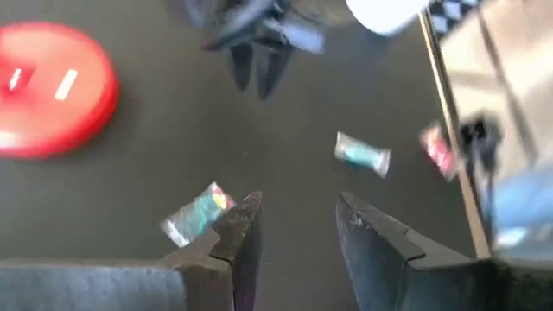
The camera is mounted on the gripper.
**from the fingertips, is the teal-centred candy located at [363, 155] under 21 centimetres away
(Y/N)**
N.

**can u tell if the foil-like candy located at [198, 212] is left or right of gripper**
Left.

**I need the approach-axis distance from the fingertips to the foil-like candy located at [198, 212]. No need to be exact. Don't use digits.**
Seventeen centimetres.

